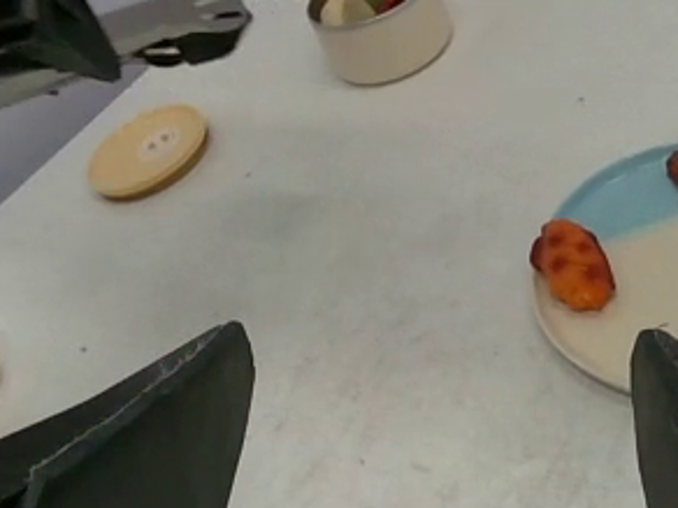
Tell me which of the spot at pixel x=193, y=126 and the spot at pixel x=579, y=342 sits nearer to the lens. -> The spot at pixel x=579, y=342
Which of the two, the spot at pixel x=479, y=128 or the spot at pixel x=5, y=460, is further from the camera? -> The spot at pixel x=479, y=128
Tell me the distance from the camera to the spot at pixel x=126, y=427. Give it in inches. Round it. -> 4 inches
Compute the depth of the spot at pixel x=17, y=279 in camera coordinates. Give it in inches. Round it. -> 31 inches
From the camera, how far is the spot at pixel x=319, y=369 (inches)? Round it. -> 23 inches
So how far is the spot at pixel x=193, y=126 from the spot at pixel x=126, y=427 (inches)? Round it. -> 30 inches
